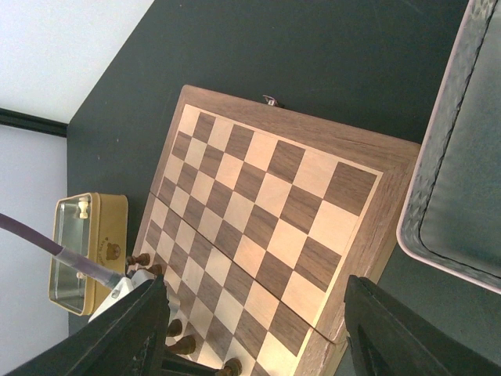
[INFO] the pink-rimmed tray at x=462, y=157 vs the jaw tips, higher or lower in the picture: higher
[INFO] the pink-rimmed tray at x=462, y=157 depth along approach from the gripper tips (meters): 0.109
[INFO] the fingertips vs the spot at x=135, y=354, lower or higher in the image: higher
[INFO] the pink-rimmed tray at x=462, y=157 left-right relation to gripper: right
